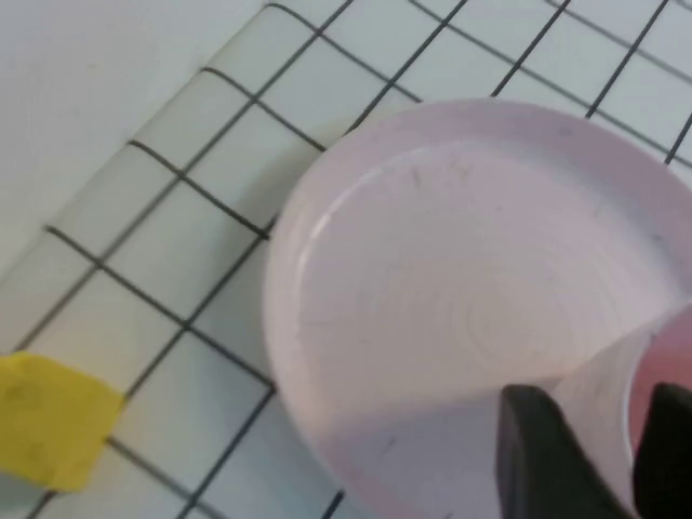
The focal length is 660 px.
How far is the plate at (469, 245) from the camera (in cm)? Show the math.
Actual size ≈ 12.6 cm
Edge pixels: (313, 166), (559, 376)
Size in the image = √((559 - 313)² + (376 - 166)²) = 323 px
Depth = focal length × actual size / size in the image = 660 × 12.6 / 323 = 25.7 cm
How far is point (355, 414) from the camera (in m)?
0.238
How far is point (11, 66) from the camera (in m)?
0.206
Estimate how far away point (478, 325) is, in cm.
25.7
